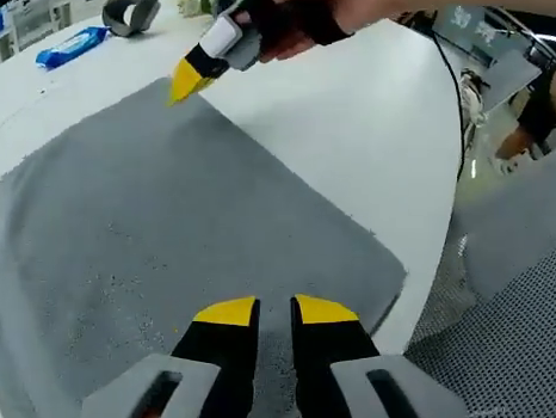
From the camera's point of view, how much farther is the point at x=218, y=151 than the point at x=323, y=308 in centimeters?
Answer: About 13.5 cm further away.
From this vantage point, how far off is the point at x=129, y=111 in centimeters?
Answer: Maybe 25.0 cm.
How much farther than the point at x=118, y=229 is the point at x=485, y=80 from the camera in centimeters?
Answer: Roughly 63.1 cm.
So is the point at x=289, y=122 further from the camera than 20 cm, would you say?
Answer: Yes
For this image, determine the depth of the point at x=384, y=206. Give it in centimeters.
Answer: Around 22.9 cm.
